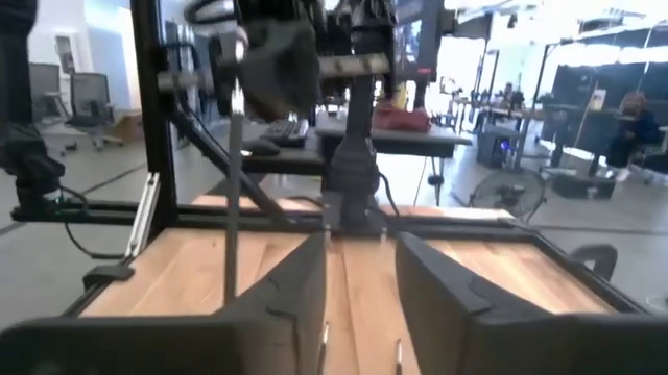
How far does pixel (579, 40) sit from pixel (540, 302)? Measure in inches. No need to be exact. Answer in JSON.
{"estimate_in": 192}

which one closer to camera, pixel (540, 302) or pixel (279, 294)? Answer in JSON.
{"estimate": "pixel (279, 294)"}

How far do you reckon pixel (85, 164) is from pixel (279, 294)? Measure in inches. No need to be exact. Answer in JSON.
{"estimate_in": 174}

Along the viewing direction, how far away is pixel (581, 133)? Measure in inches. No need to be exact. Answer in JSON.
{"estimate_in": 150}

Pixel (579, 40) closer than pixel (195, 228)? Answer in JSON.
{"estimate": false}

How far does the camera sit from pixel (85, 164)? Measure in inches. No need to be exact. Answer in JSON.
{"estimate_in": 142}

